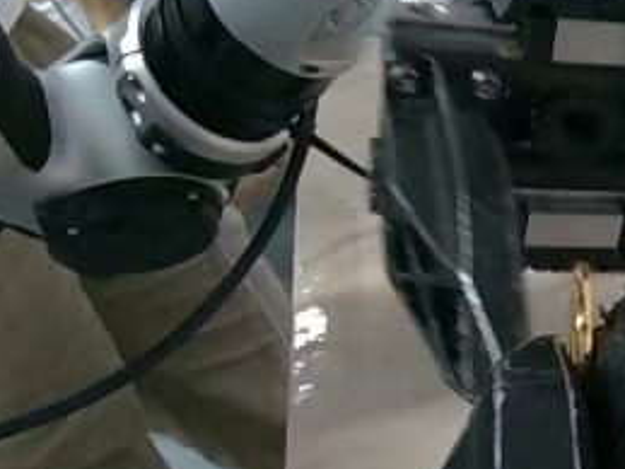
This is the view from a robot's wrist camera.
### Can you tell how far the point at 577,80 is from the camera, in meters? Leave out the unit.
0.160

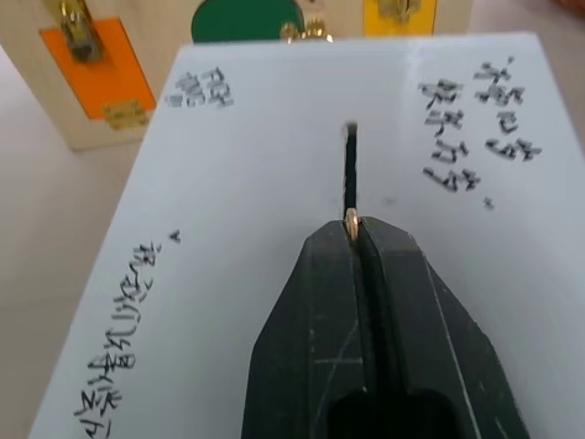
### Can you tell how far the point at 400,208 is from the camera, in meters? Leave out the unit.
0.117

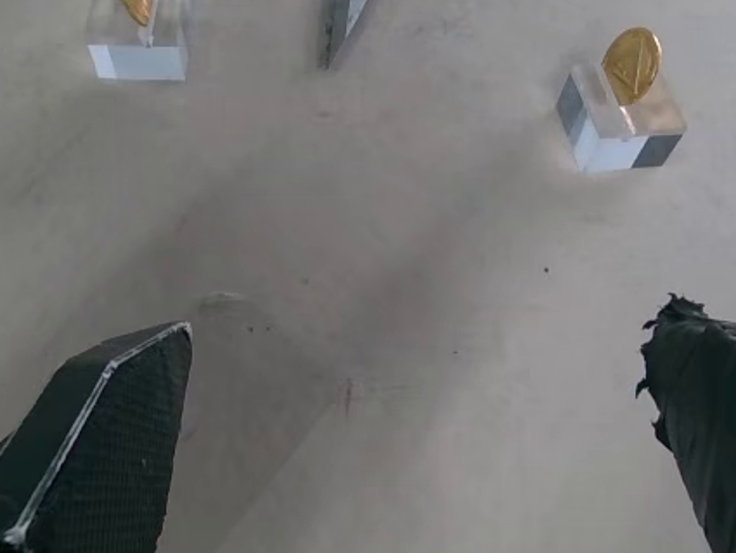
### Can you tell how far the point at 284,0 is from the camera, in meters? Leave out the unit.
0.248

